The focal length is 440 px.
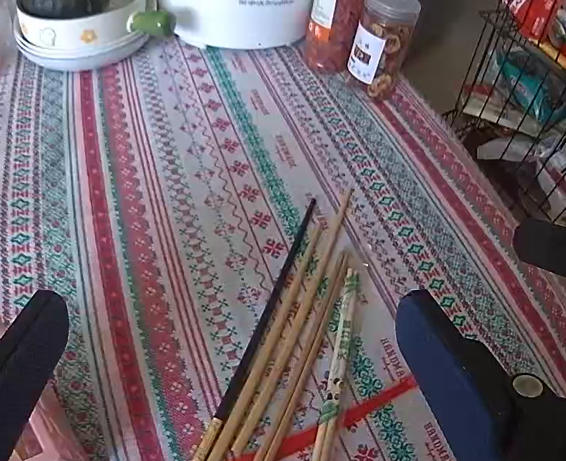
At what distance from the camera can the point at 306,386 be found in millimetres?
283

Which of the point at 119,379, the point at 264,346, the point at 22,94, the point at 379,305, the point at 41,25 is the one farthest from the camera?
the point at 22,94

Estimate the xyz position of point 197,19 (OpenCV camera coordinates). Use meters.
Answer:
(-0.093, -0.234, 0.444)

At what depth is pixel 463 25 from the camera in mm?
1455

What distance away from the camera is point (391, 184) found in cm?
40.6

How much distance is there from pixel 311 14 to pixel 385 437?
0.43 m

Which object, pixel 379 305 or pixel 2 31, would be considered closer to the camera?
pixel 379 305

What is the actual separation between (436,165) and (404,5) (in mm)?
166

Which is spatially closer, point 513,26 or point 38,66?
point 38,66

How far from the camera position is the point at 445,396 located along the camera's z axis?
88 millimetres

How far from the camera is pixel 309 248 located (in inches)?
13.59

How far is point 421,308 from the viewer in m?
0.11

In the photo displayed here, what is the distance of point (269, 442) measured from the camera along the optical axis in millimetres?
253

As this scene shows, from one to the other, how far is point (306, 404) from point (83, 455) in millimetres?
144

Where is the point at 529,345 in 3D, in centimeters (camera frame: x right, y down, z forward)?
(20.6, 10.1, 31.8)

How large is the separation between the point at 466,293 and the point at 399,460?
0.495 feet

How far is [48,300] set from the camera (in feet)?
0.32

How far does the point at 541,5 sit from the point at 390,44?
21.7 cm

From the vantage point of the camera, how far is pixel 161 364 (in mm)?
276

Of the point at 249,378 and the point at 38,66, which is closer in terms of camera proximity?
the point at 249,378

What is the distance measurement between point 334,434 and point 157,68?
40.3 centimetres

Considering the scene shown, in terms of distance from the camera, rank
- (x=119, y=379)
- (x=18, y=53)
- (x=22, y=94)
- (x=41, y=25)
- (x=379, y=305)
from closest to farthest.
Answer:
(x=119, y=379)
(x=379, y=305)
(x=41, y=25)
(x=22, y=94)
(x=18, y=53)

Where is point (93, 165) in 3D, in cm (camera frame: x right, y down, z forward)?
(-16.6, -5.5, 35.9)
